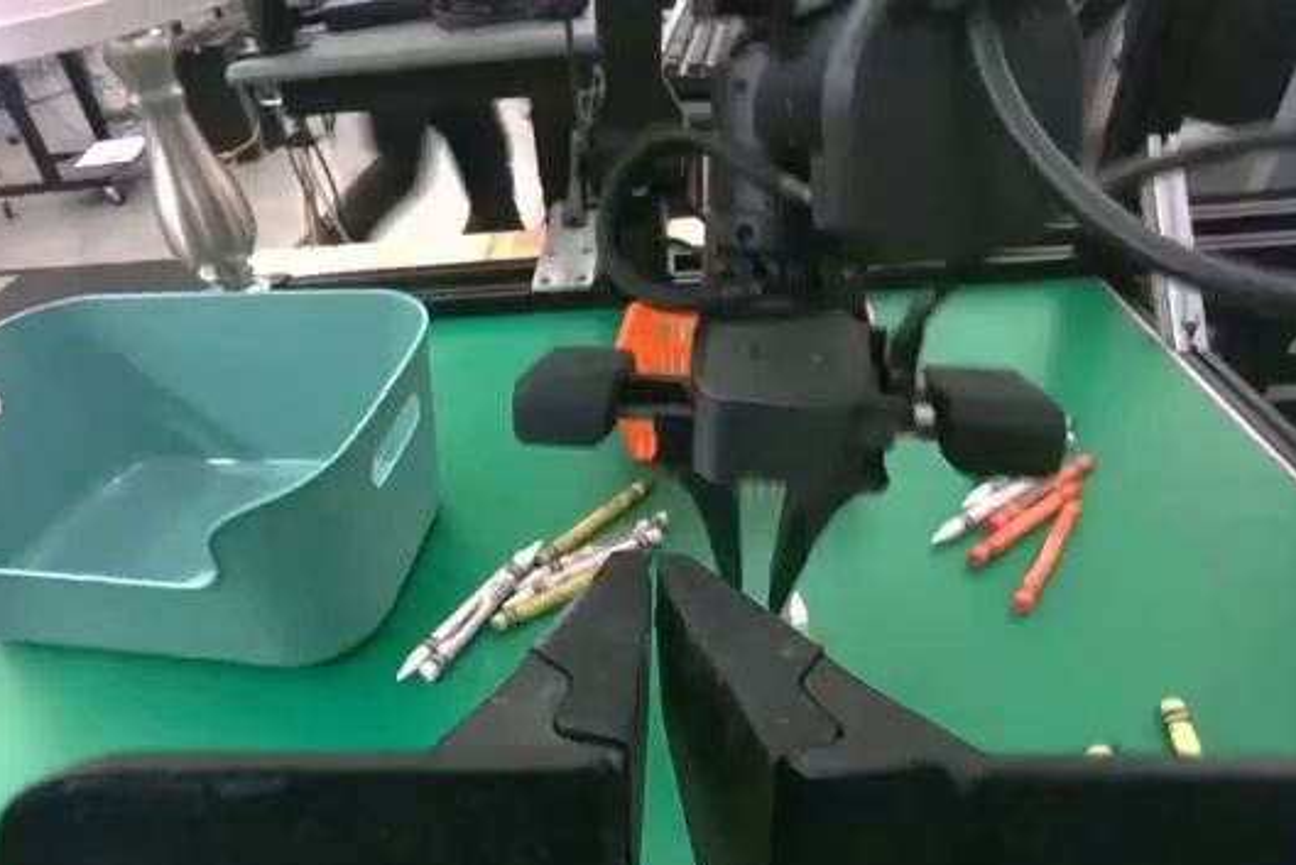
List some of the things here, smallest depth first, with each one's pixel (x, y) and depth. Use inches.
1. yellow crayon: [1182, 733]; 12.0 in
2. orange crayon: [1037, 577]; 14.7 in
3. yellow crayon: [530, 608]; 15.5 in
4. orange crayon: [1042, 513]; 16.0 in
5. yellow crayon: [601, 518]; 17.3 in
6. silver metal vase: [202, 211]; 20.1 in

